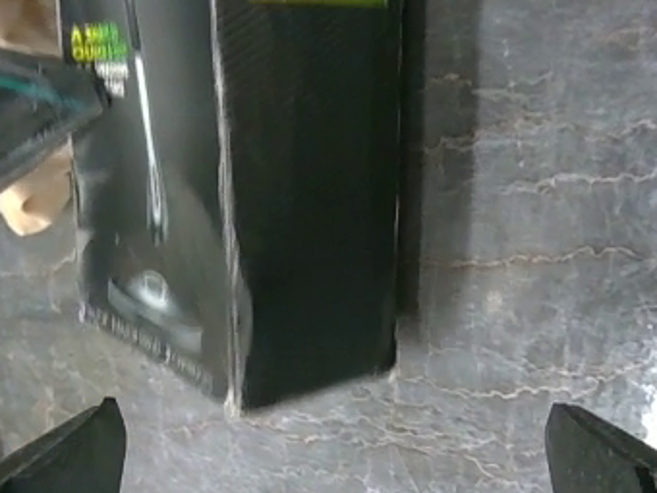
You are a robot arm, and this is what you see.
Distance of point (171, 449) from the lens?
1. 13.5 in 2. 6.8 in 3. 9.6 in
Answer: 1
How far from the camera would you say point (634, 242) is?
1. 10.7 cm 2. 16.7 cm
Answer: 2
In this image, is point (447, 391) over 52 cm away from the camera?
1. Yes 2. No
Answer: 2
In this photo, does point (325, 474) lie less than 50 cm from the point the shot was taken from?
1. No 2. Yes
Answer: 2
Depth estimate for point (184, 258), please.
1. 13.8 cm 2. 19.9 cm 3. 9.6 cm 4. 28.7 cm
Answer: 2
